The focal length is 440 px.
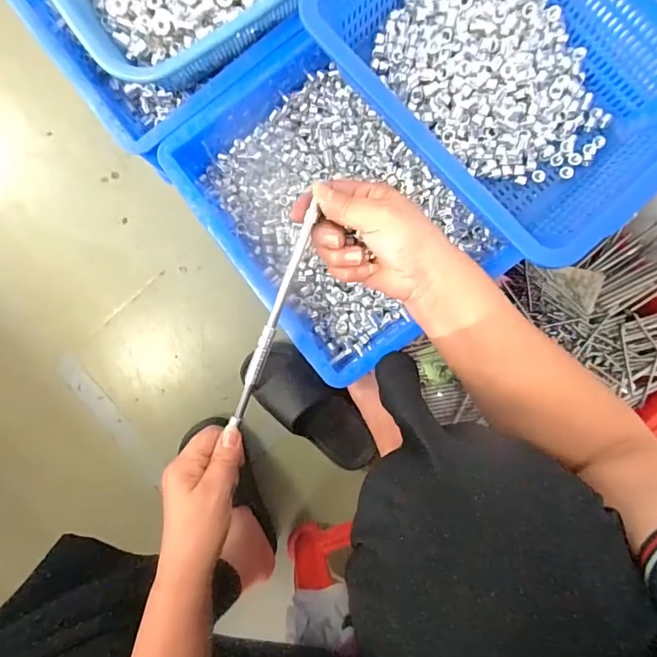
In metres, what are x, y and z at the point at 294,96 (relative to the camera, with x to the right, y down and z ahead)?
(-0.038, -0.257, 0.476)

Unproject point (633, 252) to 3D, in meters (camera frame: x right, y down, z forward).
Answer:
(0.388, -0.098, 0.571)

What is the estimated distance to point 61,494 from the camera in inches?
29.55

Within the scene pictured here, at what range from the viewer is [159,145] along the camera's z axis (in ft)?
1.411

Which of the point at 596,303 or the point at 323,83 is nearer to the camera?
the point at 323,83

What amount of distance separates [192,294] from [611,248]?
0.629 metres

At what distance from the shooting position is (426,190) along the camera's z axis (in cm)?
47.8

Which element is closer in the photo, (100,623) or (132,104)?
(100,623)

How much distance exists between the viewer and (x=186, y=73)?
0.471m

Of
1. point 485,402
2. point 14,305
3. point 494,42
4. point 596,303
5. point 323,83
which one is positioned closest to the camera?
point 485,402

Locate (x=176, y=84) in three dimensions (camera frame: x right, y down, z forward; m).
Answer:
(-0.171, -0.272, 0.475)

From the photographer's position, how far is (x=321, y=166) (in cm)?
49.5

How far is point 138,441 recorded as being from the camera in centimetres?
74.5

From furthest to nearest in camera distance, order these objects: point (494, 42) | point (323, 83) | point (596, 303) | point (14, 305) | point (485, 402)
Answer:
1. point (14, 305)
2. point (596, 303)
3. point (323, 83)
4. point (494, 42)
5. point (485, 402)

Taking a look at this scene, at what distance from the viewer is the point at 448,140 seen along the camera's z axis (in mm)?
423

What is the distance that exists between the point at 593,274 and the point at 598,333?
0.269 feet

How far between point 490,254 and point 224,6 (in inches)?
14.71

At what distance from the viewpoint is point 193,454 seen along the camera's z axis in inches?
14.40

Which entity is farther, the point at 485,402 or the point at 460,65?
the point at 460,65

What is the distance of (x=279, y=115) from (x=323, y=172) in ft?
0.254

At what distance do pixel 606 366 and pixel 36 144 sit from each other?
97.3 cm

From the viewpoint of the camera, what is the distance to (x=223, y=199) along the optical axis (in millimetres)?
489

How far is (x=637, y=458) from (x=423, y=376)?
0.331 meters
